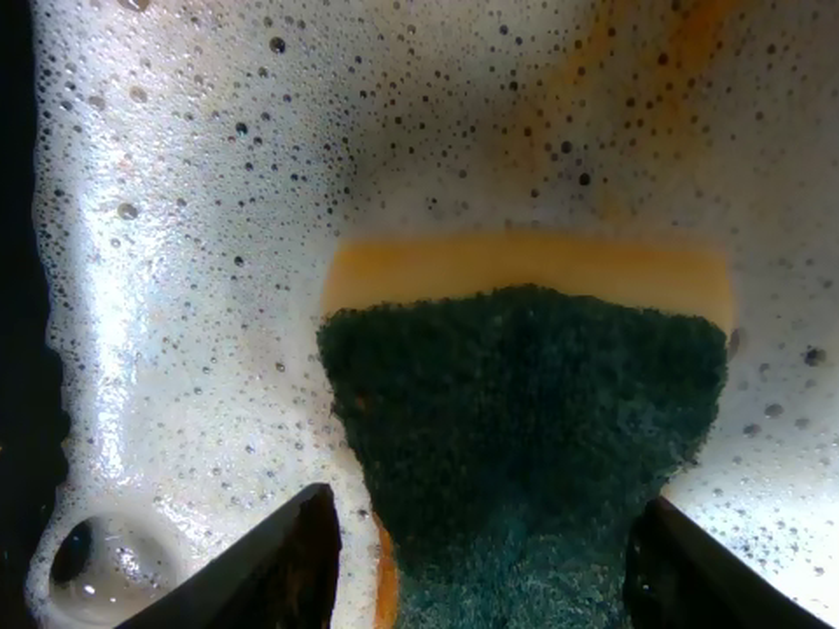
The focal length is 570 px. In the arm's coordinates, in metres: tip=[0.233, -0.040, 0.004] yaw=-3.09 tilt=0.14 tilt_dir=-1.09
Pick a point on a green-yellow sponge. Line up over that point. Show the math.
Green-yellow sponge: at (525, 402)
Going straight down, the gripper lands at: (472, 515)
Offset right in the image ≈ 0.007 m
Offset up in the image ≈ 0.026 m
Image right, in the arm's axes = (cos(yaw), sin(yaw)) = (cos(-3.09), sin(-3.09)) = (-0.999, -0.052)
Image up, in the arm's axes = (-sin(yaw), cos(yaw)) = (0.052, -0.999)
Move = offset right * image right + offset up * image up = 0.007 * (-0.999, -0.052) + 0.026 * (0.052, -0.999) = (-0.006, -0.026) m
Target = tip + move = (0.233, -0.040) + (-0.006, -0.026) = (0.227, -0.066) m
Length of the move = sqrt((-0.006)^2 + (-0.026)^2) = 0.027 m
Lined up before the move (within 0.02 m)? 0.027 >= 0.02, so no
